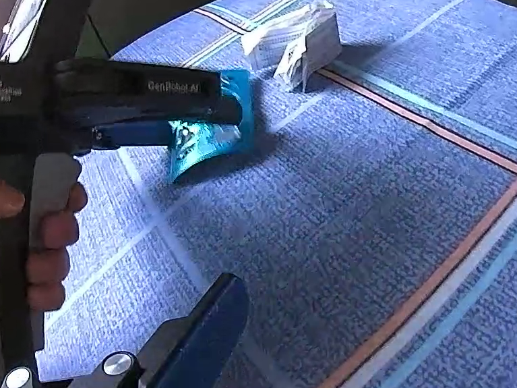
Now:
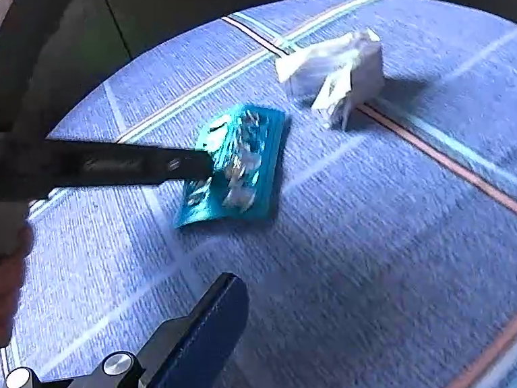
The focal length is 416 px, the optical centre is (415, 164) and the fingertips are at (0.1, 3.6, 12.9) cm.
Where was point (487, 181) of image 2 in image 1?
[436, 123]
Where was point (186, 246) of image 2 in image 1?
[163, 205]
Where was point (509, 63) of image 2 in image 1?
[459, 22]
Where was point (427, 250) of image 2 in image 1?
[379, 185]
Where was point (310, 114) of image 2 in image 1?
[273, 81]
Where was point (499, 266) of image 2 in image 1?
[447, 194]
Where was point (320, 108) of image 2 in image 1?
[281, 73]
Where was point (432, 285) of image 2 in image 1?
[383, 215]
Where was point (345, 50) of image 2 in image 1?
[302, 20]
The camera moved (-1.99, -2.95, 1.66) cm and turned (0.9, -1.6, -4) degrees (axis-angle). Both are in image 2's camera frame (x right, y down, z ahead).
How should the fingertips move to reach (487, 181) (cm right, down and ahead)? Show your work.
Same point in image 1: (436, 123)
Lens distortion: small
With the camera's turn undone = (436, 123) rotated by (-0.9, 1.6, 4) degrees = (450, 131)
Parallax in y = 131 - 181 = -50 px
Pixels from centre = 131 - 164 = -33 px
Depth = (focal length * move down - pixels from centre * move ahead) / parallax = (416 * (-2.95) - (-33) * 1.66) / (-50) = (-1227.2 - (-54.78)) / (-50) = -1172.42 / (-50) = 23.4 cm
Right of the camera = (x - centre x) * depth / focal length = (487 - 415) * 23.4 / 416 = 4.0 cm
Down from the camera = (y - centre y) * depth / focal length = (181 - 164) * 23.4 / 416 = 1.0 cm
From the fingertips = (right, down, depth) - fingertips = (4.0, 1.0, 23.4) - (0.1, 3.6, 12.9) = (3.9, -2.6, 10.5) cm
Between the fingers? no
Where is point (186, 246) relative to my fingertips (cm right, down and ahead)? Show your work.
Same point in image 1: (163, 205)
Lens distortion: too large to triangulate
Estimated depth ~ 21.6 cm
Right of the camera ~ -13.6 cm
Down from the camera ~ 4.9 cm
From the fingertips = (right, down, depth) - fingertips = (-13.6, 4.9, 21.6) - (0.1, 3.6, 12.9) = (-13.7, 1.3, 8.7) cm
Between the fingers? no
